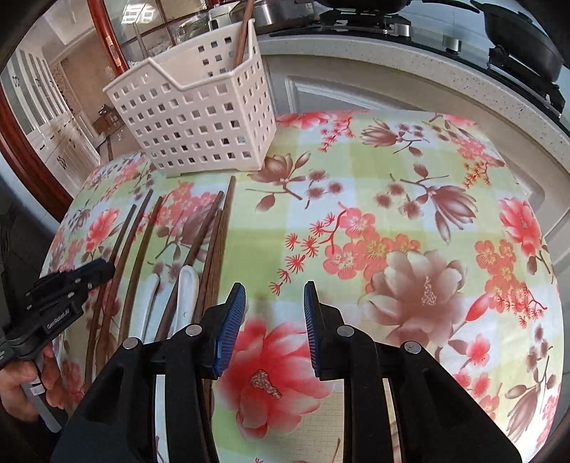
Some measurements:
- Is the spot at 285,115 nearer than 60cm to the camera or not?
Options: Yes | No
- Yes
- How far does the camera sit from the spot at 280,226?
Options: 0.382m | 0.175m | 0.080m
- 0.175m
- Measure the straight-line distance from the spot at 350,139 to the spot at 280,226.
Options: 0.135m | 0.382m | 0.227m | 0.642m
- 0.135m
